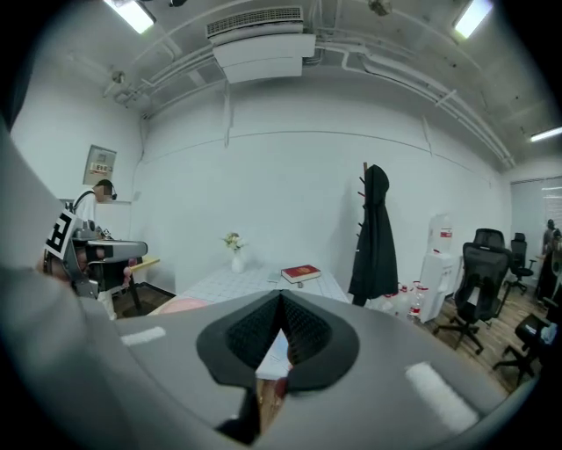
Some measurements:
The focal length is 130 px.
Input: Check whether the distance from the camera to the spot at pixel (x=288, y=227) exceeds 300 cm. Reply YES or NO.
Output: NO
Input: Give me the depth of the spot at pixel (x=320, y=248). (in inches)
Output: about 49.6 in
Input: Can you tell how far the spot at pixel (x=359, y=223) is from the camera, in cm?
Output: about 102.3 cm
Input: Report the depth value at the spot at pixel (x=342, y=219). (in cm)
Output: about 122.2 cm
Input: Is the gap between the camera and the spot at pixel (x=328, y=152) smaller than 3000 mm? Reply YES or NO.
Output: YES
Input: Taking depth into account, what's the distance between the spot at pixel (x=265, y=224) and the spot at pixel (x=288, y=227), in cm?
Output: about 22.7 cm
